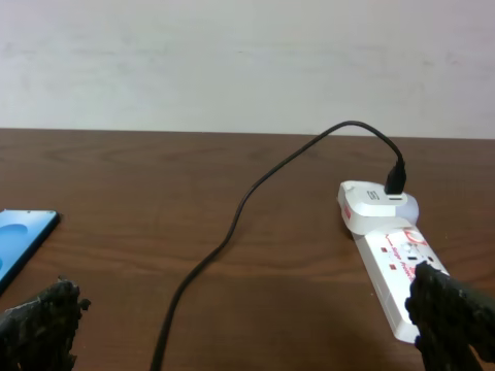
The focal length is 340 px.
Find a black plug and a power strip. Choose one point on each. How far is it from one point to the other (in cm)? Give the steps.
Black plug: at (396, 178), depth ≈ 32.9 cm
Power strip: at (381, 214), depth ≈ 32.3 cm
Difference in the image plane ≈ 3.9 cm
Depth difference = 32.9 − 32.3 = 0.6 cm
Straight-line distance = √(difference in the image plane² + depth difference²) = √(3.9² + 0.6²) = 3.9 cm
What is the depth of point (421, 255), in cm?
30.9
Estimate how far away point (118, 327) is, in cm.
27.1
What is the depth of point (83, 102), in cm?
60.5
